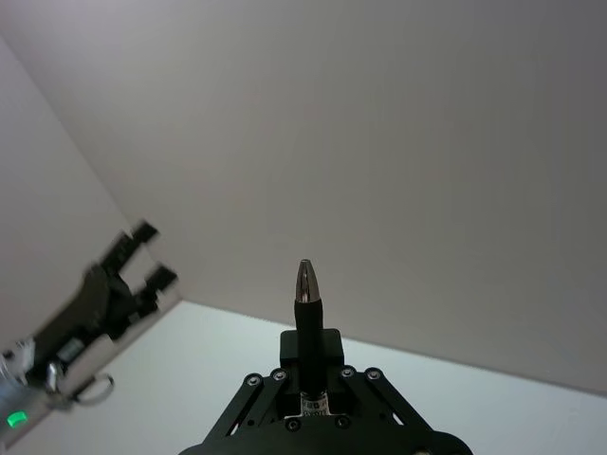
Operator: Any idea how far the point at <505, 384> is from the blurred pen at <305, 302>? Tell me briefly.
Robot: I get 0.442 meters.
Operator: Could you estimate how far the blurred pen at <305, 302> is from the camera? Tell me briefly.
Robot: It's roughly 0.148 meters from the lens.
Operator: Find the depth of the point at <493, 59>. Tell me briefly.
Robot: Close to 0.281 meters.
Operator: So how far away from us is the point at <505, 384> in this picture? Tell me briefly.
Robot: Roughly 0.467 meters from the viewpoint.
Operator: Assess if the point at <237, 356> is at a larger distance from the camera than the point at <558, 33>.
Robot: yes
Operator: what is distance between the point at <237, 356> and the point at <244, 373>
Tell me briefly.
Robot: Looks like 0.054 meters.
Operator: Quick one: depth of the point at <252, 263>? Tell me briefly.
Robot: It's roughly 0.701 meters from the lens.
